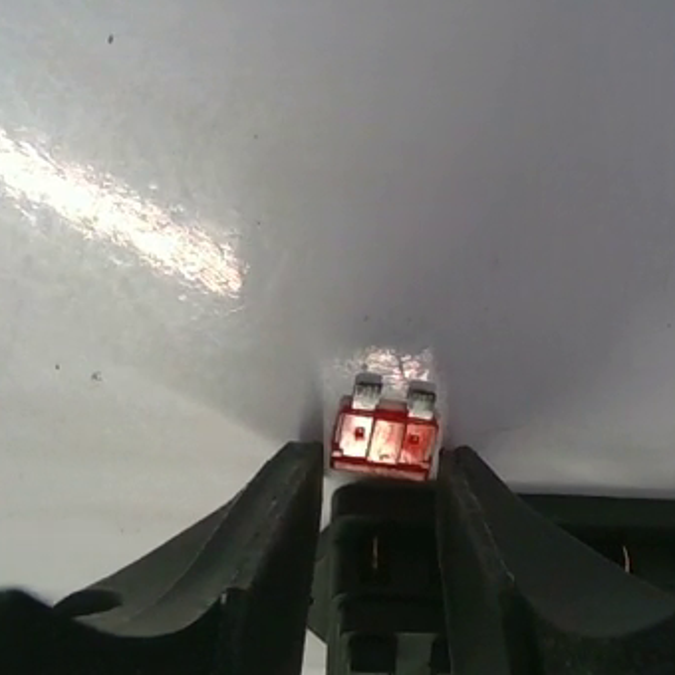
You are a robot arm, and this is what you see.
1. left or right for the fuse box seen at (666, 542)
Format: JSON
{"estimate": "right"}
